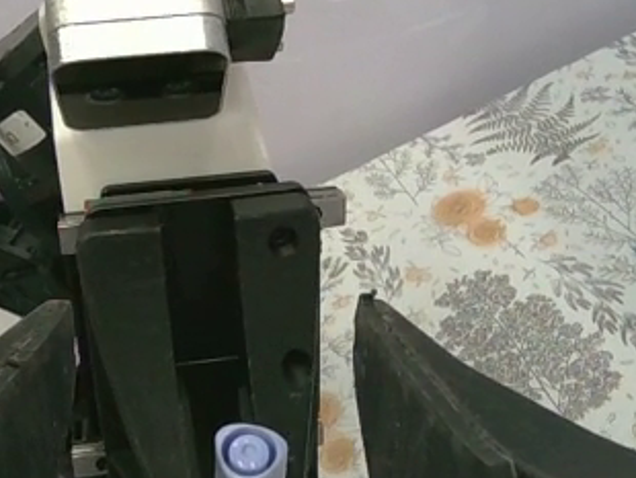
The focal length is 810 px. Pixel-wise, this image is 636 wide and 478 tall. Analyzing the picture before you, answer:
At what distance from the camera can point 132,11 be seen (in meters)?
0.18

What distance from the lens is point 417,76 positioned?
0.79 meters

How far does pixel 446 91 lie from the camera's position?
80.9cm

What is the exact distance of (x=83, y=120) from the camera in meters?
0.20

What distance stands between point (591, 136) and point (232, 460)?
629 mm

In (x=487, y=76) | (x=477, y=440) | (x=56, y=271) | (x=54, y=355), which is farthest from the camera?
(x=487, y=76)

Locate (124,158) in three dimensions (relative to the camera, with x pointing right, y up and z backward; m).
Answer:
(-0.053, 0.022, -0.217)

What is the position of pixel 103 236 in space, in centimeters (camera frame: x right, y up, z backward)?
(-5.3, 0.1, -19.6)

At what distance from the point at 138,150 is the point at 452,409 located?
14.5cm

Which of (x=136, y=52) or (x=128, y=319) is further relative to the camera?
(x=128, y=319)

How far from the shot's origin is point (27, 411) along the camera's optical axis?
0.11 metres

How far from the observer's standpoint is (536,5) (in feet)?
2.56

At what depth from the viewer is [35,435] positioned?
0.11 meters

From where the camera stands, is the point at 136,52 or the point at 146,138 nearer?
the point at 136,52

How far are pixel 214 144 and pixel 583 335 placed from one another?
41.1 cm

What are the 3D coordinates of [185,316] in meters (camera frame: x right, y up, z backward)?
(-0.037, -0.021, -0.221)

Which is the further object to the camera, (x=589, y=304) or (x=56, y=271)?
(x=589, y=304)

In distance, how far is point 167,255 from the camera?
20.7 centimetres

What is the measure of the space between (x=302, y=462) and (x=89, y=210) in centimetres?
8.4

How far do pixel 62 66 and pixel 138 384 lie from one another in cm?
8.0

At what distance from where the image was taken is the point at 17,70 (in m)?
0.25

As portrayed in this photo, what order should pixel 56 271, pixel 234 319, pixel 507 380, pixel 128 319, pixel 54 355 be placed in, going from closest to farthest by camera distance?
pixel 54 355 < pixel 128 319 < pixel 234 319 < pixel 56 271 < pixel 507 380

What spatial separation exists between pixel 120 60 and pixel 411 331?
9.5 cm
